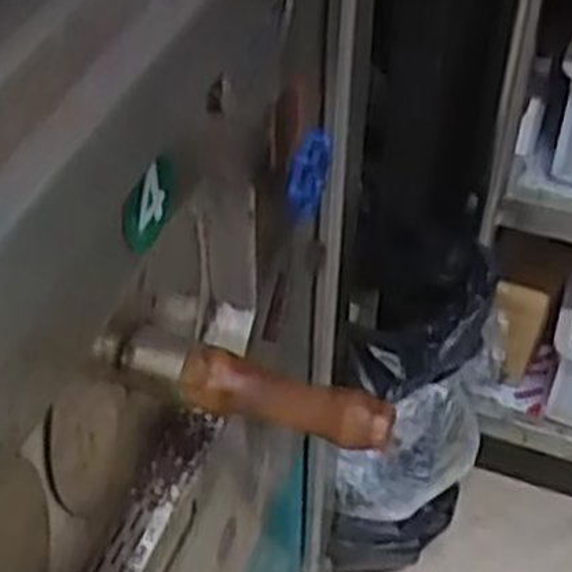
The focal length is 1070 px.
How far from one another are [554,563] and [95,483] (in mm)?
847

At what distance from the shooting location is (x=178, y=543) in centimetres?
65.5

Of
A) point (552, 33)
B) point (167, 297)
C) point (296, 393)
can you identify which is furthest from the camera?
point (552, 33)

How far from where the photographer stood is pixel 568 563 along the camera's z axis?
1292 mm

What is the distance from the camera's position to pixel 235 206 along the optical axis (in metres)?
0.66

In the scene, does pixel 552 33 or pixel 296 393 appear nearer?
pixel 296 393

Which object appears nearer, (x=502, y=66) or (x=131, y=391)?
(x=131, y=391)

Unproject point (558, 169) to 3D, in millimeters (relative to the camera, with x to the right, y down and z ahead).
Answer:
(266, -112, 1075)

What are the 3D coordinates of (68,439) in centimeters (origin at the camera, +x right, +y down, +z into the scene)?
(-11.3, 7.9, 54.7)

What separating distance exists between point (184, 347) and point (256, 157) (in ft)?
0.45

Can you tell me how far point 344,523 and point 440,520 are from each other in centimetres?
10.6

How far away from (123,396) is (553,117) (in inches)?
24.81

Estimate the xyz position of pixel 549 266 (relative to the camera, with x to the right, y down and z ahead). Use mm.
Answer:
(276, -20, 1148)

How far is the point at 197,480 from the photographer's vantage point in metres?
0.68

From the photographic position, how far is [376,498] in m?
1.12

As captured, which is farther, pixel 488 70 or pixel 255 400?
pixel 488 70

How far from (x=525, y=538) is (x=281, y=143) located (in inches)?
31.21

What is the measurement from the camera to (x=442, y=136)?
117.5cm

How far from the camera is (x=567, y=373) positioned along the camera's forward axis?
117.1cm

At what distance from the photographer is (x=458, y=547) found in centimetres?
129.6

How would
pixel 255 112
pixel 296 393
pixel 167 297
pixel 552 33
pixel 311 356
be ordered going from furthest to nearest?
1. pixel 552 33
2. pixel 311 356
3. pixel 167 297
4. pixel 255 112
5. pixel 296 393

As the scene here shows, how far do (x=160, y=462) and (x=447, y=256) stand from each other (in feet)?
1.41

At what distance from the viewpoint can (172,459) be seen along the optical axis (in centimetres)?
68.2
